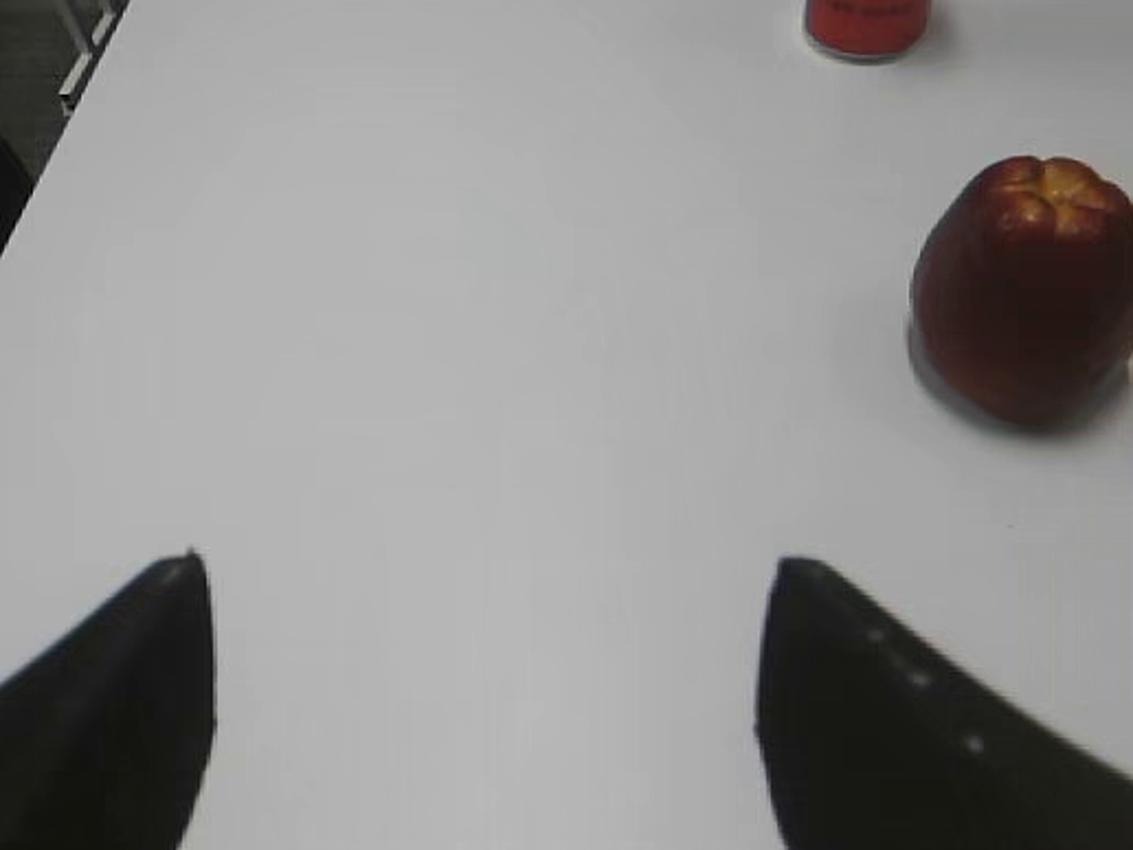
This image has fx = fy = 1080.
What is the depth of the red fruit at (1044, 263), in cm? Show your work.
True size ≈ 8.8 cm
Endpoints: (979, 418), (1086, 167)
Apparent size = √((1086 - 979)² + (418 - 167)²) = 273 px
Distance = focal length × true size / apparent size = 1080 × 8.8 / 273 = 34.8 cm
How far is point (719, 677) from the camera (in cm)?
32.7
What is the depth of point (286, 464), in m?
0.386
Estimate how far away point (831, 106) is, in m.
0.472
